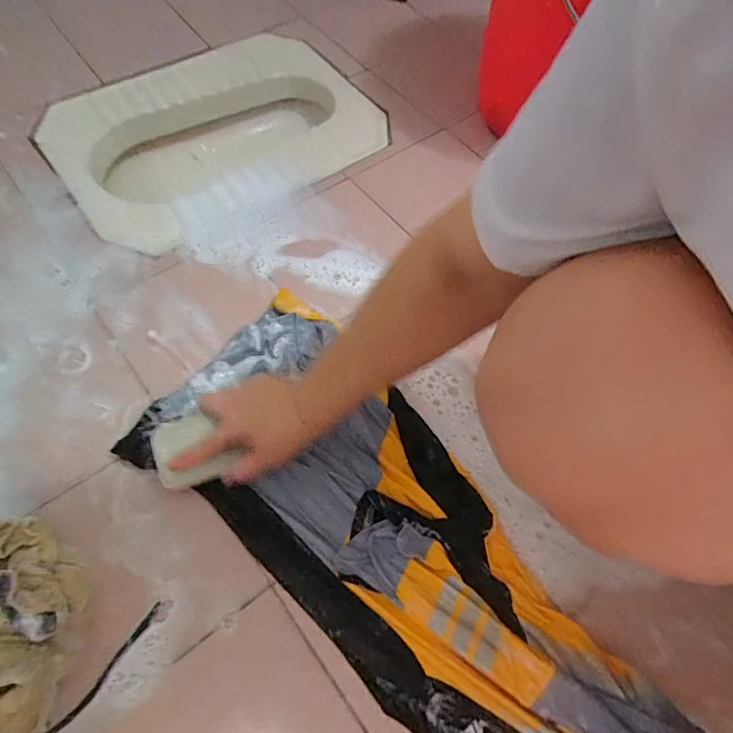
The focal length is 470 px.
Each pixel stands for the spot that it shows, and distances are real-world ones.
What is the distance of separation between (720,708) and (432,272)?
46.6cm

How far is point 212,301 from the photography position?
59.5 centimetres

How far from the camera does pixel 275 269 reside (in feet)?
2.032

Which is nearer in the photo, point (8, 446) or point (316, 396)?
point (316, 396)

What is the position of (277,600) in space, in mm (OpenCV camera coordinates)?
(-84, 222, 449)

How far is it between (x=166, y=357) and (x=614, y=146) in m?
0.499

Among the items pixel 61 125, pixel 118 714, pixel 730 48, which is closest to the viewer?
pixel 730 48

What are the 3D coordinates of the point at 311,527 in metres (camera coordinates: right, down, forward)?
(-0.055, 0.160, 0.468)

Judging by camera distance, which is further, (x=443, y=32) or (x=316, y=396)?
(x=443, y=32)

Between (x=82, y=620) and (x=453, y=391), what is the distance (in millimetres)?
430

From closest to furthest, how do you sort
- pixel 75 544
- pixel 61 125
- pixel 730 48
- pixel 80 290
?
pixel 730 48 < pixel 75 544 < pixel 80 290 < pixel 61 125

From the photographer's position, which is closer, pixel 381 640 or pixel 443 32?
pixel 381 640

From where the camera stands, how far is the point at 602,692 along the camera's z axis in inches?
15.06

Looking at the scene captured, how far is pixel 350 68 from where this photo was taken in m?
0.801

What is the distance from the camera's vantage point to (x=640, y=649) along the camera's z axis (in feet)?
1.450

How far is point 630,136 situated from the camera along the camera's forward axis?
0.603ft

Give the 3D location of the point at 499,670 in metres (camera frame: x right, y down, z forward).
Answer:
(0.111, 0.254, 0.394)

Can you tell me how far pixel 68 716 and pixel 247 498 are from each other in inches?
8.67

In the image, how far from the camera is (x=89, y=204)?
64.7cm

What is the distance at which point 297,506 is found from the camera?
1.567ft

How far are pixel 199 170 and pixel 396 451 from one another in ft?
2.115

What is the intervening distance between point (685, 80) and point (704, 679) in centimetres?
50.8

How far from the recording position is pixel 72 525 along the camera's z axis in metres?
0.465
